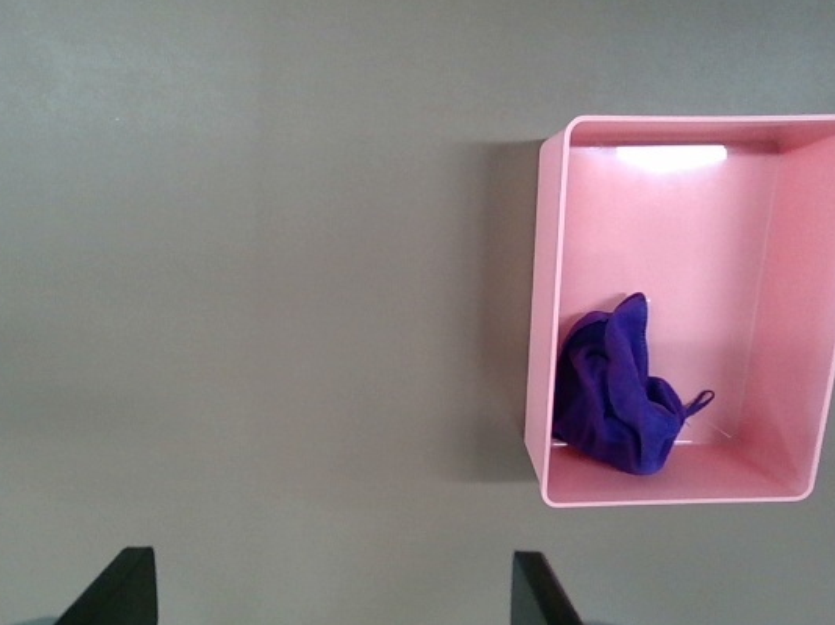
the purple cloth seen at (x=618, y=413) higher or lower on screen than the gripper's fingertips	higher
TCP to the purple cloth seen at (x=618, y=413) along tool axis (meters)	0.359
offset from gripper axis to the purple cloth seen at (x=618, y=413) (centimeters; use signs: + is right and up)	22.2, -4.2
